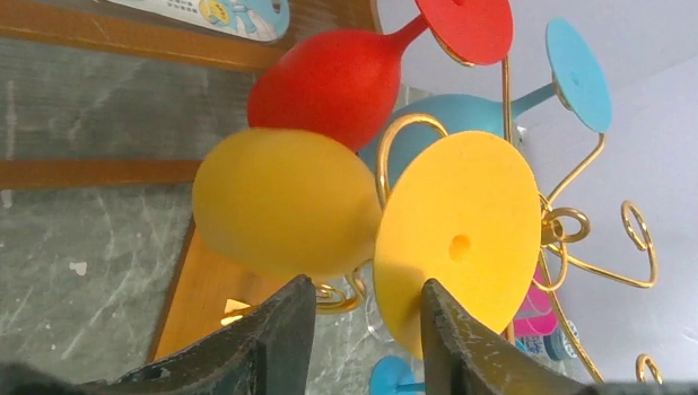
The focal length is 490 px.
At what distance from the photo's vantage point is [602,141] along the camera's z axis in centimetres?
29.5

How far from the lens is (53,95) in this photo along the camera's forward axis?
42.3 centimetres

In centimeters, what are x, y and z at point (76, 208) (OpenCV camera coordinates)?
(-21.8, 0.9, 40.7)

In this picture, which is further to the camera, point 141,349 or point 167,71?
point 167,71

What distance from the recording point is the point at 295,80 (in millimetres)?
298

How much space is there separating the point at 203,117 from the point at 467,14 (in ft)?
1.114

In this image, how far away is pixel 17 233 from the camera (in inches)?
14.82

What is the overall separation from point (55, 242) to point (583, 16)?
0.652 meters

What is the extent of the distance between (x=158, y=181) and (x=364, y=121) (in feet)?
0.765

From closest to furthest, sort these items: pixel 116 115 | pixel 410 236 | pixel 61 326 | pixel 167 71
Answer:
pixel 410 236
pixel 61 326
pixel 116 115
pixel 167 71

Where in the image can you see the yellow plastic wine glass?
(285, 201)

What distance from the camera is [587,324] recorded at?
0.878 m

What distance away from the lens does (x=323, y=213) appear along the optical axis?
197 mm

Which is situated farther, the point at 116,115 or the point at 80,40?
the point at 116,115

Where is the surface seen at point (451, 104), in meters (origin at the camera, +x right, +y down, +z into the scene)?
(0.072, -0.065, 0.341)

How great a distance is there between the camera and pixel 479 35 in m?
0.234

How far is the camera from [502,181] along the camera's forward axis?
150 mm

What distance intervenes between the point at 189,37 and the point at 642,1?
589 millimetres
